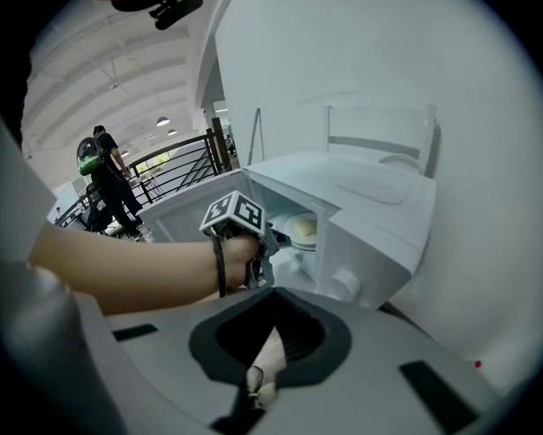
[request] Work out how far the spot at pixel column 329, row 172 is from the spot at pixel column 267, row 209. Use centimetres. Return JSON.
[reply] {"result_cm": 27}
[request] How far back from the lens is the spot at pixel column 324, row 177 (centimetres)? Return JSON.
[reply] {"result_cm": 24}
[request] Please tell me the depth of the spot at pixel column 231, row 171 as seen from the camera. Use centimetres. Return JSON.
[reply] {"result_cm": 38}
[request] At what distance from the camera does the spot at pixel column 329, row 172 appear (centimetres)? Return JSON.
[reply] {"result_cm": 25}
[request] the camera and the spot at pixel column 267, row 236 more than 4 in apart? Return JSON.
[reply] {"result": true}
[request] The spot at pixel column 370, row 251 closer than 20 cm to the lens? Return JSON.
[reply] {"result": true}
